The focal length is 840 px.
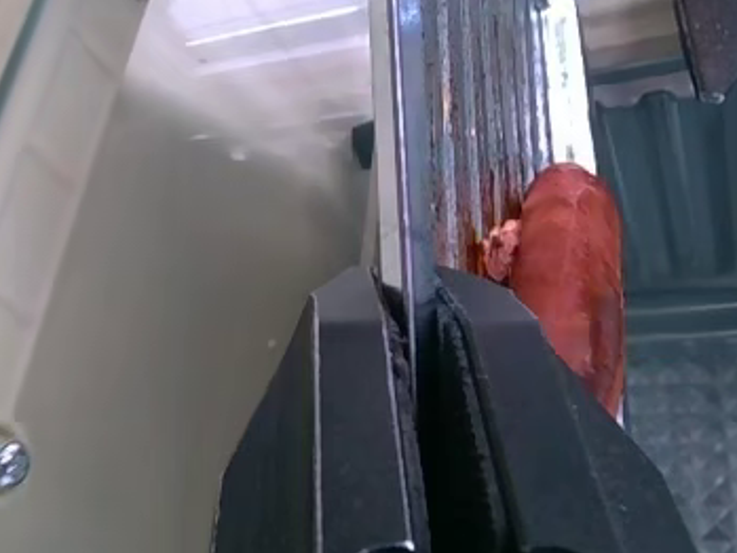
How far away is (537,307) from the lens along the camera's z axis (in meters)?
0.135

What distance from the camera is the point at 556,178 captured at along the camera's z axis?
0.495 feet

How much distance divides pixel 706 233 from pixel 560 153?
0.444ft

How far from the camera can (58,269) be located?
18.6cm

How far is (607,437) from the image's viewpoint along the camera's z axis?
6.9 centimetres

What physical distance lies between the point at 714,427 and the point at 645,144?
121mm

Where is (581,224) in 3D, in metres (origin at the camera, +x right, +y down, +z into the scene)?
(0.035, -0.009, 0.144)

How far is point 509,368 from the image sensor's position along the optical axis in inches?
2.85

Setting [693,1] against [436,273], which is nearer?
[436,273]

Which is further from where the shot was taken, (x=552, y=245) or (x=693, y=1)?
(x=693, y=1)

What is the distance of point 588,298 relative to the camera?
0.138 meters

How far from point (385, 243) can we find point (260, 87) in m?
0.232

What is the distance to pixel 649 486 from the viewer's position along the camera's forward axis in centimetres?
6.7

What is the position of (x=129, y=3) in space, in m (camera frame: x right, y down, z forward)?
(-0.067, -0.077, 0.227)

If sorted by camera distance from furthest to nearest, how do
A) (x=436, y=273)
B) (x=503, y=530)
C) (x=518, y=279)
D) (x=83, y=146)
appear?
1. (x=83, y=146)
2. (x=518, y=279)
3. (x=436, y=273)
4. (x=503, y=530)

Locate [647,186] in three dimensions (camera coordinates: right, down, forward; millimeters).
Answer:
(100, -33, 315)

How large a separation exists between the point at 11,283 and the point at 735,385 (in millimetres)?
283

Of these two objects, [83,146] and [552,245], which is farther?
[83,146]

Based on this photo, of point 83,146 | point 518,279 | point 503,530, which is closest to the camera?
point 503,530

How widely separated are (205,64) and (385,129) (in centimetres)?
19.9

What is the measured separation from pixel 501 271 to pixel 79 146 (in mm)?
112

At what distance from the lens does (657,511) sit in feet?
0.213

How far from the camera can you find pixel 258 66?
0.989ft
